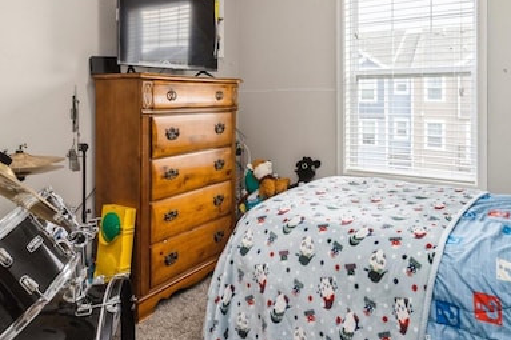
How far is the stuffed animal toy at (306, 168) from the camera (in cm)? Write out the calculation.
Endpoints: (306, 156), (306, 183)
Real size ≈ 22.7 cm
Size in pixels = 183 - 156 = 27 px
Focal length ≈ 400 px
Depth = focal length × real size / size in pixels = 400 × 22.7 / 27 = 336.3 cm
